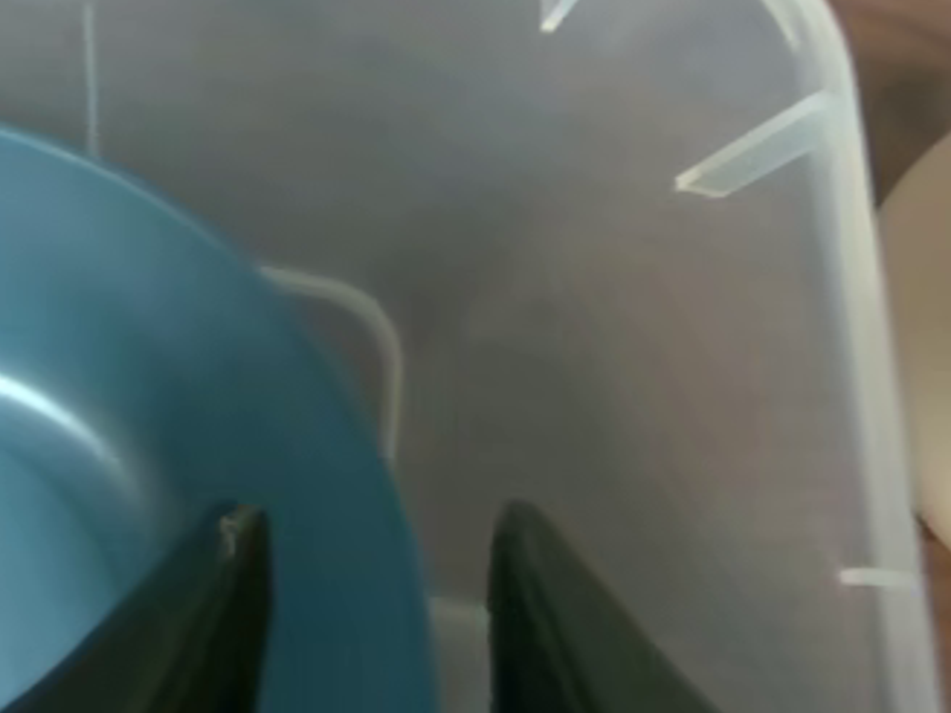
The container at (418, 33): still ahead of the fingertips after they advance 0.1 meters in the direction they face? No
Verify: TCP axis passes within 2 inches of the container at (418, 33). Yes
